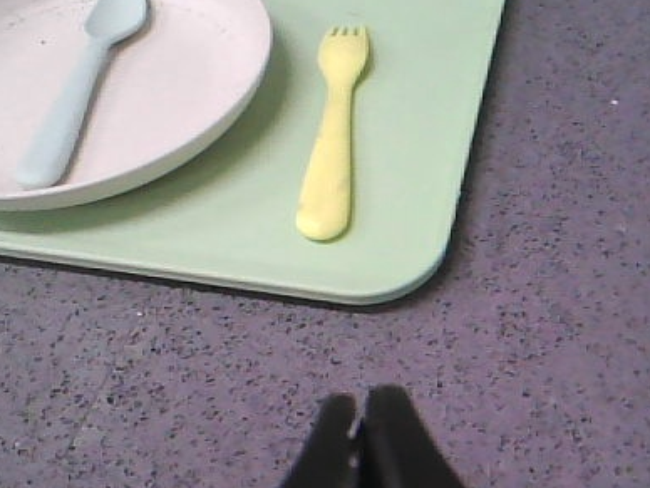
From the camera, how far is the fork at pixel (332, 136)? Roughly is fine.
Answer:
383 mm
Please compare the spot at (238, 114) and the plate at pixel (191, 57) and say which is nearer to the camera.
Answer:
the spot at (238, 114)
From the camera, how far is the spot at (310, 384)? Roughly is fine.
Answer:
303 mm
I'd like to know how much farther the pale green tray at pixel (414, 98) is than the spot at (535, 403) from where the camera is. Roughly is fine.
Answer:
117 mm
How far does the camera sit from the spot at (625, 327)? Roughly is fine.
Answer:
302 mm
